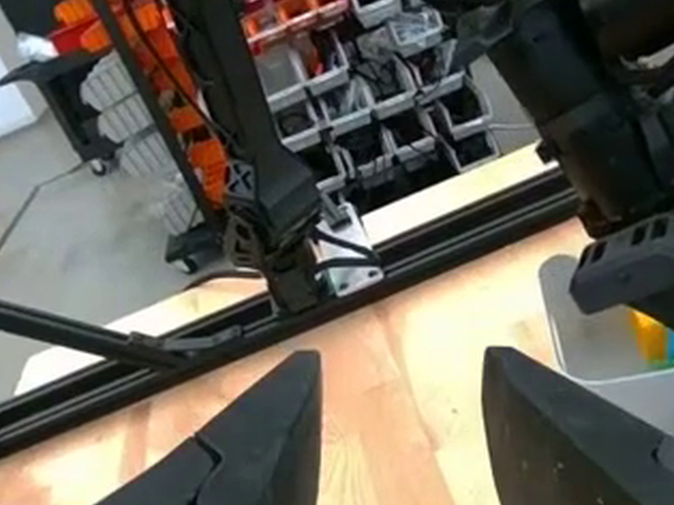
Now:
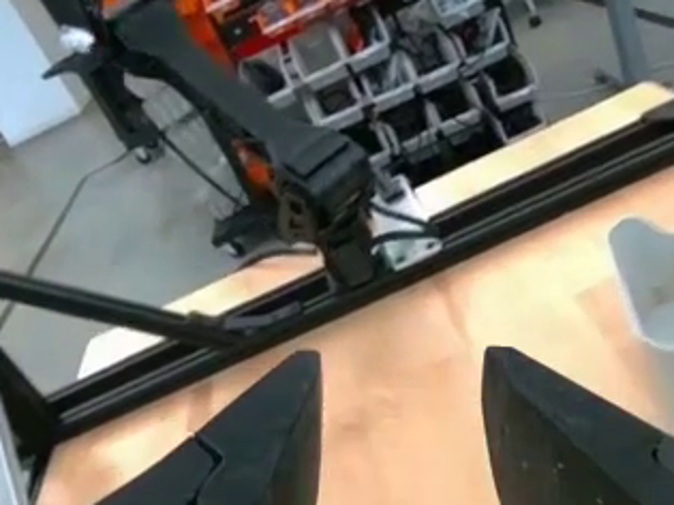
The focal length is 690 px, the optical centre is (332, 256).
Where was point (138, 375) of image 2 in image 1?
[76, 394]
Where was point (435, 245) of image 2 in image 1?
[377, 273]
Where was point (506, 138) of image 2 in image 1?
[459, 166]
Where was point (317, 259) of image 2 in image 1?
[262, 283]
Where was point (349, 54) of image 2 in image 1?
[308, 77]
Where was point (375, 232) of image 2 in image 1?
[319, 258]
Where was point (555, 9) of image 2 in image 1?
hidden
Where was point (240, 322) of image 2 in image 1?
[182, 343]
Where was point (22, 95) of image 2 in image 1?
out of view
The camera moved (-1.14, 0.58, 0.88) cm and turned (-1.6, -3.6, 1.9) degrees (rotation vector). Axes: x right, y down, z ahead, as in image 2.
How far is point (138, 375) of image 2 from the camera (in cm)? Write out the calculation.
Same point in image 1: (76, 394)
Lens distortion: small
Without the rotation = (76, 394) rotated by (1.6, 3.6, -1.9) degrees = (130, 379)
Parallax in x = 130 - 138 = -8 px, too small to triangulate
Estimated depth: about 71.6 cm
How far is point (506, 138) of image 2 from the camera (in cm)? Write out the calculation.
Same point in image 1: (459, 166)
Lens distortion: small
Without the rotation = (459, 166) rotated by (1.6, 3.6, -1.9) degrees = (502, 140)
Parallax in x = 502 - 506 = -4 px, too small to triangulate
Estimated depth: about 231.4 cm
